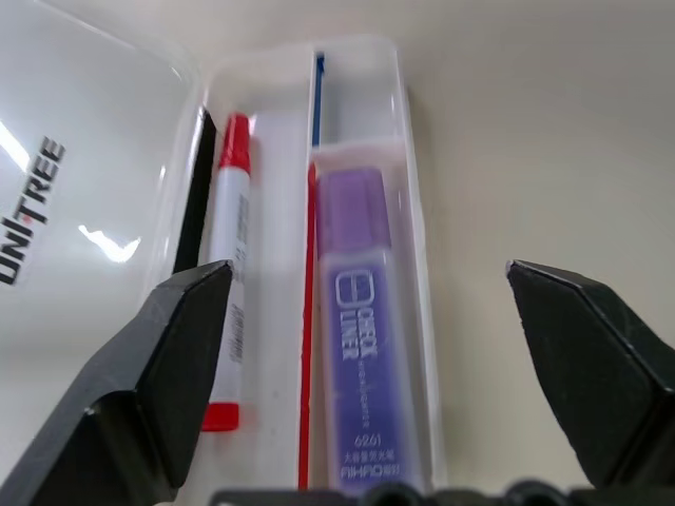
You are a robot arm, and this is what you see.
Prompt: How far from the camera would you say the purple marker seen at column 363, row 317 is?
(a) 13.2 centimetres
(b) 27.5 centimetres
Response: a

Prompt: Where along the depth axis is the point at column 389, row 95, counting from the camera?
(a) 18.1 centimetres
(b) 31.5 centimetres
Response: a

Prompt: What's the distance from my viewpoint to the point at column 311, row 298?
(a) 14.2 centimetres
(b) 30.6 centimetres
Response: a

